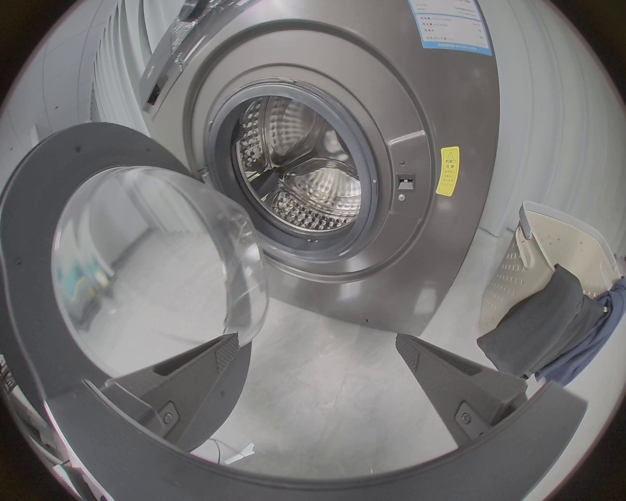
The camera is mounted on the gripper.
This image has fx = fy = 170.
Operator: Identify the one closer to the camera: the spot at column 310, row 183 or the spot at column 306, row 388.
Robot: spot at column 306, row 388
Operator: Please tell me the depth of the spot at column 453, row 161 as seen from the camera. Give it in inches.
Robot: 5.0
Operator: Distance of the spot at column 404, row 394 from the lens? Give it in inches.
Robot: 12.8
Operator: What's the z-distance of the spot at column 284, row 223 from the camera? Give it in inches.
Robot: 16.3
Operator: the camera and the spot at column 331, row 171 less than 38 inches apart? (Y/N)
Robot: Y
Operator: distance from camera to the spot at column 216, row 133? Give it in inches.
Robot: 8.4
